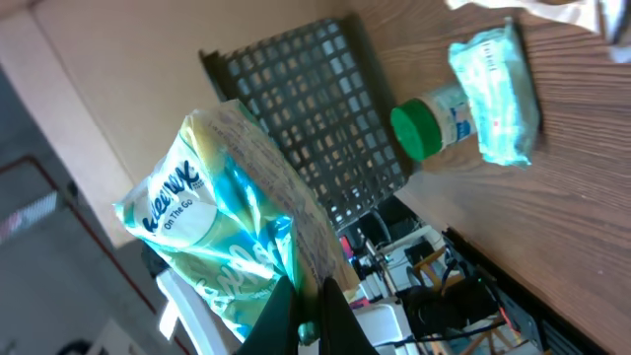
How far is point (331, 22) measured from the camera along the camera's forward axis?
54.2cm

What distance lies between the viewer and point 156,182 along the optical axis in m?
0.096

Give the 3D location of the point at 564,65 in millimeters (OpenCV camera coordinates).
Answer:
(183, -80, 230)

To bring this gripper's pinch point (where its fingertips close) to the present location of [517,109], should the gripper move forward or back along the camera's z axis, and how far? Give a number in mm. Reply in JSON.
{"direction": "forward", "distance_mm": 170}

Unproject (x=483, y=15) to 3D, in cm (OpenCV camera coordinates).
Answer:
(15.2, -14.3, 28.2)

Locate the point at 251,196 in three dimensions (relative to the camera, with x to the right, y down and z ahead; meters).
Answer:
(-0.017, 0.006, 0.089)

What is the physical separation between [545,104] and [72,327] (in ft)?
10.527

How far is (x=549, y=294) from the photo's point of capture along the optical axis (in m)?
0.387

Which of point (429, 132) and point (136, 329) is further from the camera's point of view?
point (136, 329)

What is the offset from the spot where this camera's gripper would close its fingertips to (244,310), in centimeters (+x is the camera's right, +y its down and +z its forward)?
(-2.1, 0.7, 0.5)

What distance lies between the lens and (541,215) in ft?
1.096

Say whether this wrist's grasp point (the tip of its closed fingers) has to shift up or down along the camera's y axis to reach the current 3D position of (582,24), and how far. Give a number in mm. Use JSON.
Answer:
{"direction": "up", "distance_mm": 130}

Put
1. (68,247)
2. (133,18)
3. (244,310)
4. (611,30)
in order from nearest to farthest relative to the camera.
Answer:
(244,310) < (611,30) < (133,18) < (68,247)

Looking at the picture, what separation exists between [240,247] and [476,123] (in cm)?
29.5

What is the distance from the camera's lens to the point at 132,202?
101 millimetres

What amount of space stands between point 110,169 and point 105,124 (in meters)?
0.107

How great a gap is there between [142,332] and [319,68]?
331.5cm

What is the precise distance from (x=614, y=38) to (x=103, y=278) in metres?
3.488

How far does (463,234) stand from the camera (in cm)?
56.3

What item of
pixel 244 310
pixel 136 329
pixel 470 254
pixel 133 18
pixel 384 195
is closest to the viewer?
pixel 244 310

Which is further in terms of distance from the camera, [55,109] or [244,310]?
[55,109]

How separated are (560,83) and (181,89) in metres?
0.743

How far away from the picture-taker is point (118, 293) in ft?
9.541

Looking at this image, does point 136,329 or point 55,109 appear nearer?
point 55,109

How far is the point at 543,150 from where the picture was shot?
289 millimetres

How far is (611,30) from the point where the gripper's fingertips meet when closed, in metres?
0.234

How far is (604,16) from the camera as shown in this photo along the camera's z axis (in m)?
0.188
